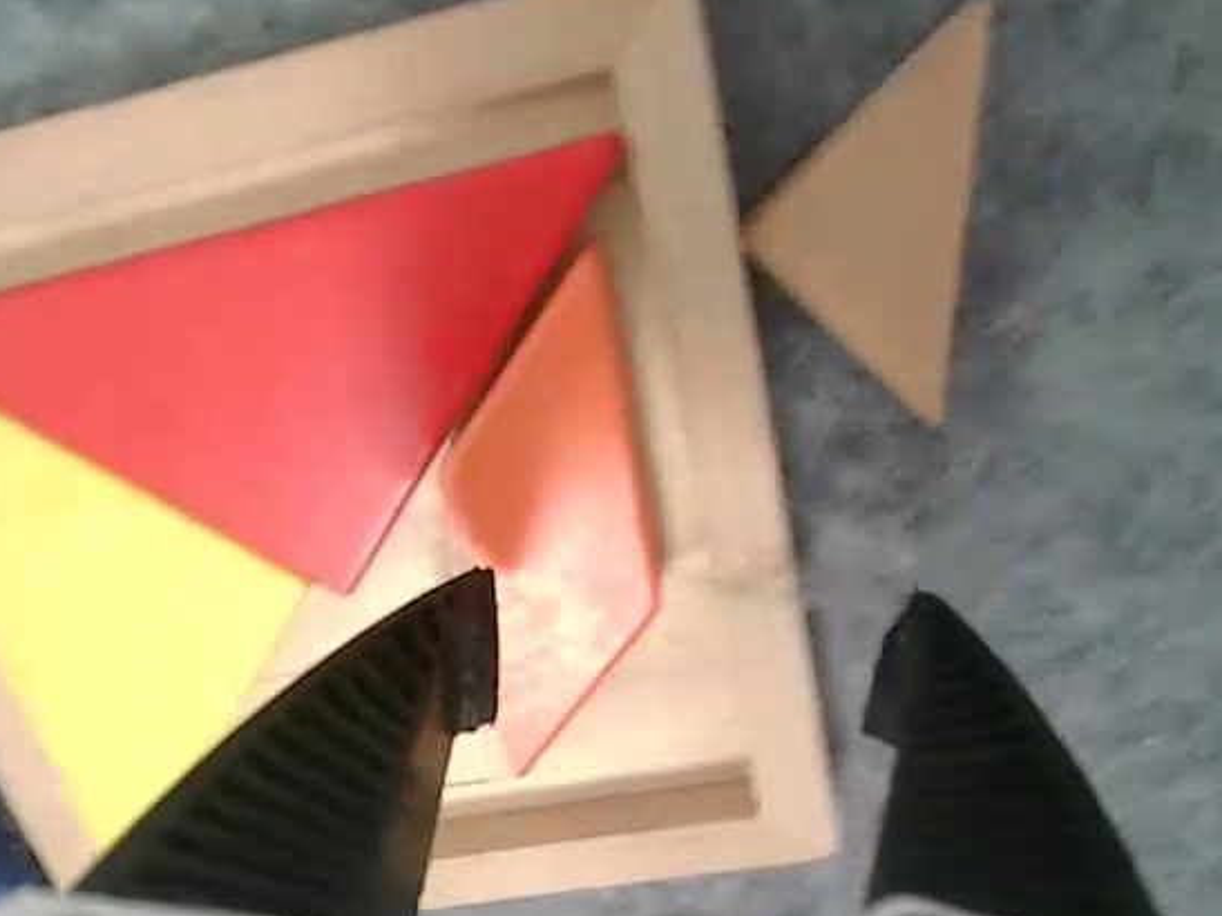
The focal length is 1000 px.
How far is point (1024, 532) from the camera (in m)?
0.14
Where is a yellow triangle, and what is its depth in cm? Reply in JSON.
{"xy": [90, 626], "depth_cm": 14.5}
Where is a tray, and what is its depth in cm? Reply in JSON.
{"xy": [293, 99], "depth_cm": 11.3}
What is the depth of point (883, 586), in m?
0.14
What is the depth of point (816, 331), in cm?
12.8
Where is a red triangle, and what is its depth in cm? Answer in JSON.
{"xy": [269, 392], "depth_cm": 12.7}
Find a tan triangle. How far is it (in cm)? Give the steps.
Pixel: (879, 231)
Edges: (777, 187), (968, 213)
Size in pixels = √((968 - 777)² + (213 - 187)²) = 193 px
Real size ≈ 2.2 cm
Distance from the camera = focal length × real size / size in pixels = 1000 × 2.2 / 193 = 11.4 cm
